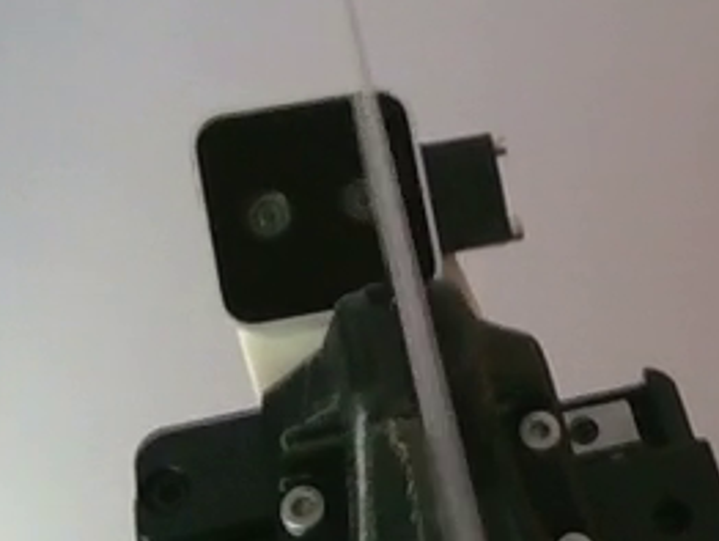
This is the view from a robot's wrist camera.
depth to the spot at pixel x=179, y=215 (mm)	789
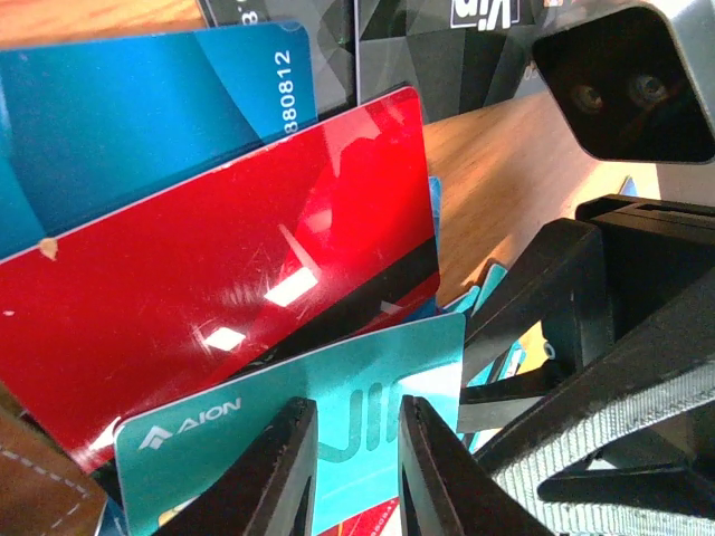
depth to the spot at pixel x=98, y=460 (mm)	70
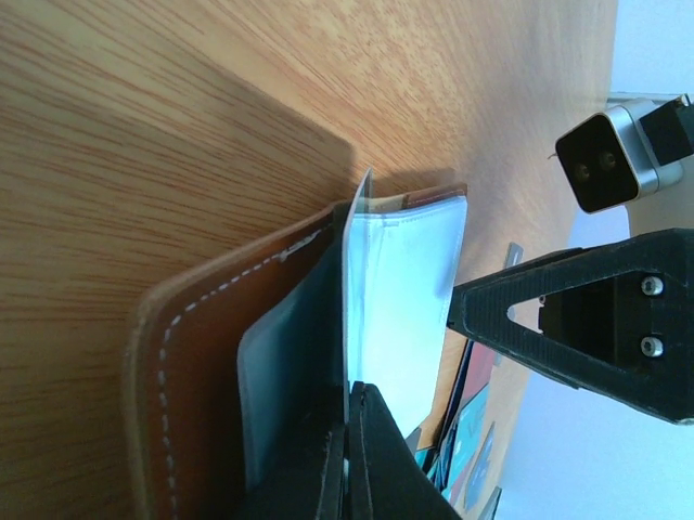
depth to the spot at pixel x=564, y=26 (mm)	293
